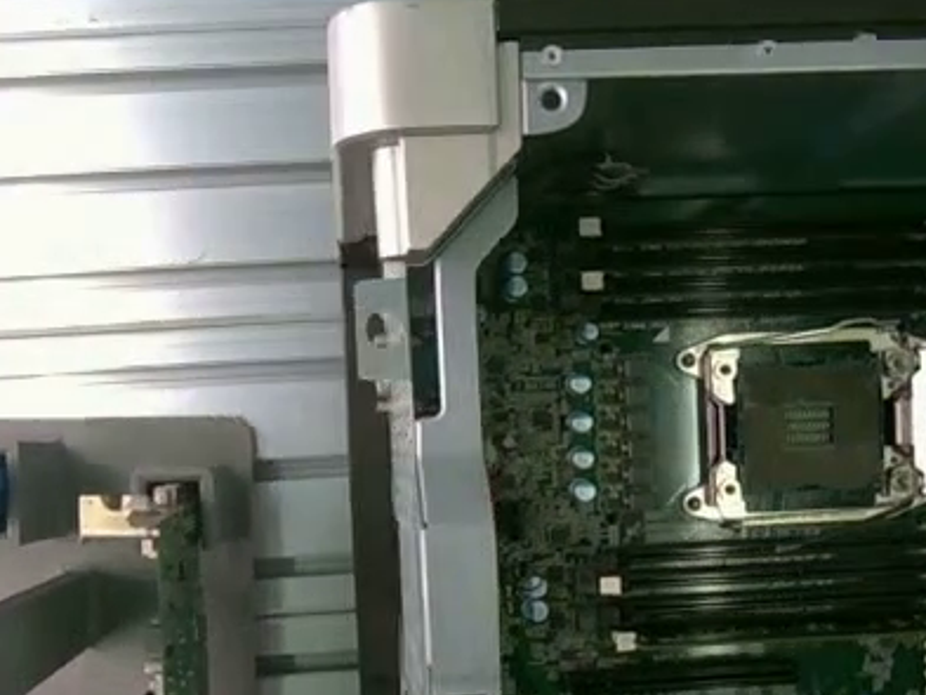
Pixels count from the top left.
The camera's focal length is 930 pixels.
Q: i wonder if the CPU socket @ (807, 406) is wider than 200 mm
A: No
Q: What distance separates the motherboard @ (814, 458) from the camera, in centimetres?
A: Roughly 36.3 cm.
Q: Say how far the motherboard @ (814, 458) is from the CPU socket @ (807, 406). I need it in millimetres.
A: They're about 21 mm apart.
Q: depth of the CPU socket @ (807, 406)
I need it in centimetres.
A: Looks like 36.3 cm.
